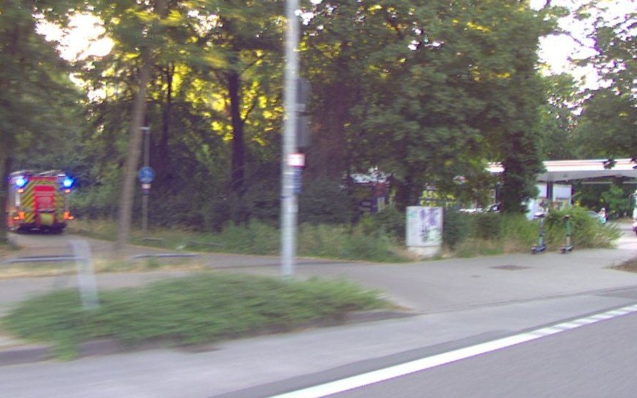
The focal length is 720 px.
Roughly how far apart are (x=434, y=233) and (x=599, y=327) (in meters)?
11.3

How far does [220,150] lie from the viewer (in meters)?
37.5

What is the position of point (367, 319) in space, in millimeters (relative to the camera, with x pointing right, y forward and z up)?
(661, 10822, -1669)

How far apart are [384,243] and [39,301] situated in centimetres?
1325

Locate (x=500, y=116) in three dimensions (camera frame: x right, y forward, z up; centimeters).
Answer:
(520, 2306, 234)

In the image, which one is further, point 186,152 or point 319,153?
point 186,152

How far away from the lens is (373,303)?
11.4 m

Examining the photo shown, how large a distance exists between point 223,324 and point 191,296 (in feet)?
1.79

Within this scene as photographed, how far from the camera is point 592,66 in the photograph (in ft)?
76.8

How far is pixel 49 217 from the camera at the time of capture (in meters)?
33.8

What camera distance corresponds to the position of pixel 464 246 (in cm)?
2245

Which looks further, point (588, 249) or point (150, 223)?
point (150, 223)

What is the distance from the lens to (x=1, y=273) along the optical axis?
39.3ft

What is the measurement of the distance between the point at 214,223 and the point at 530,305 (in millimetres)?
18317

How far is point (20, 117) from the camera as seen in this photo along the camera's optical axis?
21.5 m

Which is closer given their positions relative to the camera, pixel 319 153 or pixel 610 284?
pixel 610 284

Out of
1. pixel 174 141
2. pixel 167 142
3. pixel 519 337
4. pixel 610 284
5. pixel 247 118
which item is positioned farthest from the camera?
pixel 174 141

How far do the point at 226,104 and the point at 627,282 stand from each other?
20.7m

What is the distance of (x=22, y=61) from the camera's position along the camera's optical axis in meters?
24.5

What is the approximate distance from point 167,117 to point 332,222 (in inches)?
666

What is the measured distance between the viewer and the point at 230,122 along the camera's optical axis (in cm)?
3400

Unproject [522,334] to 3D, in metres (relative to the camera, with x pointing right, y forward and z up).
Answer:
(2.44, 9.65, -1.61)

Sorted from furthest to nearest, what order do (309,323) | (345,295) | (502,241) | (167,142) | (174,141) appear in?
(174,141) > (167,142) > (502,241) > (345,295) > (309,323)
